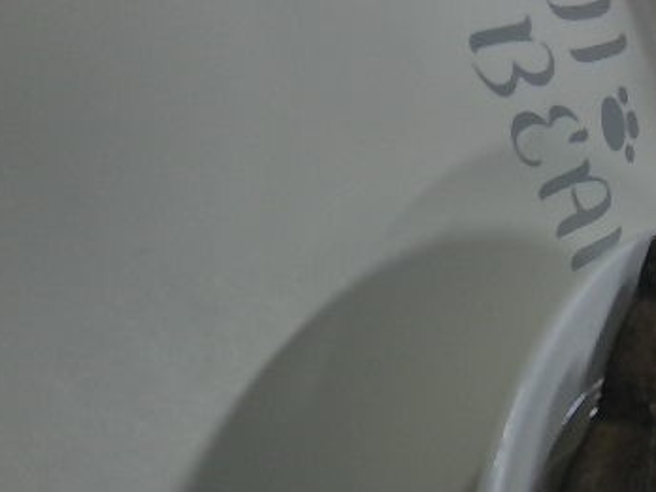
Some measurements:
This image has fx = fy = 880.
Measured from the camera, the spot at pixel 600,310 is 17 cm away.
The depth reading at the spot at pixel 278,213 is 16 cm.
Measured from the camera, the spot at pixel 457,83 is 19 cm away.
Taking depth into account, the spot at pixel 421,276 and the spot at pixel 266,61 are 5 cm apart.
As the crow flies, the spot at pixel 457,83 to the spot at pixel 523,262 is 4 cm.
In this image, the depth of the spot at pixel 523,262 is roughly 20 cm.
